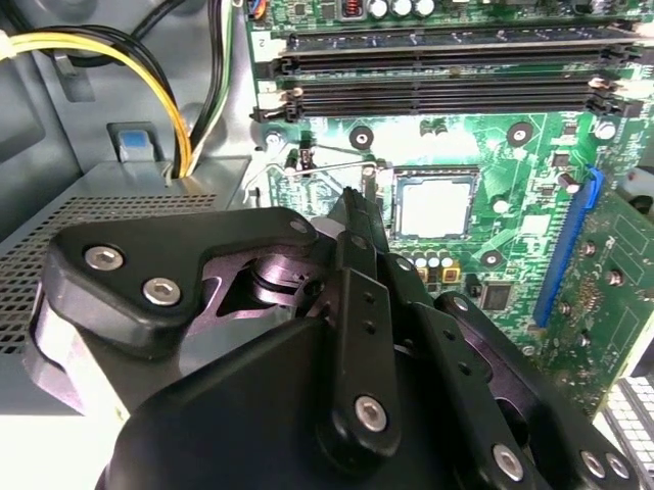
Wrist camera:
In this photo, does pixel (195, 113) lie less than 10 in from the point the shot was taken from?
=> Yes
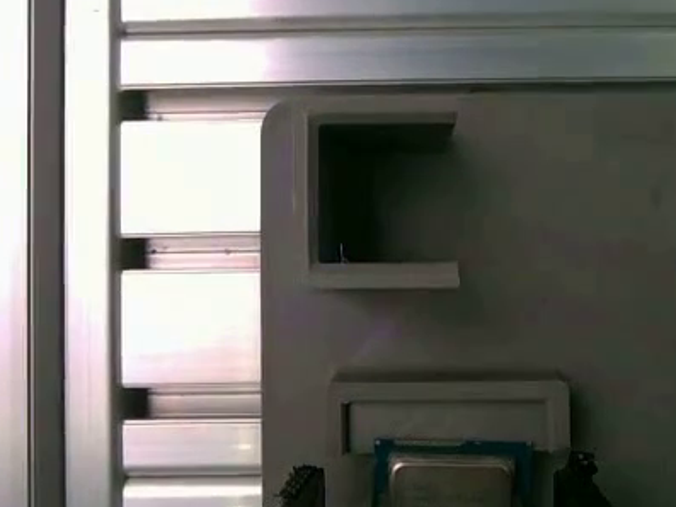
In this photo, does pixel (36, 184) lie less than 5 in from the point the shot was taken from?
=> No
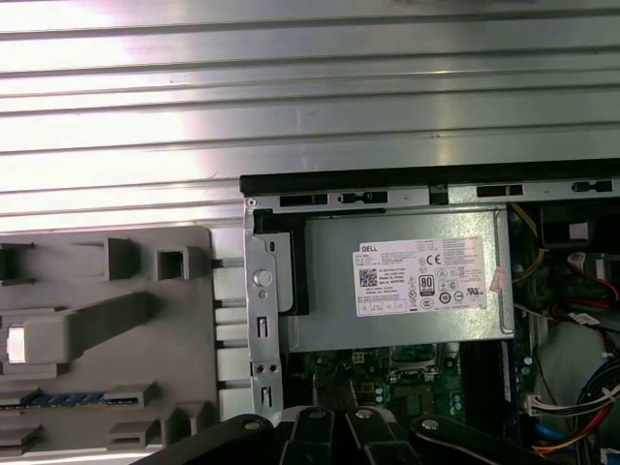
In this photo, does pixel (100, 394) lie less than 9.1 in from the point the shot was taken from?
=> No
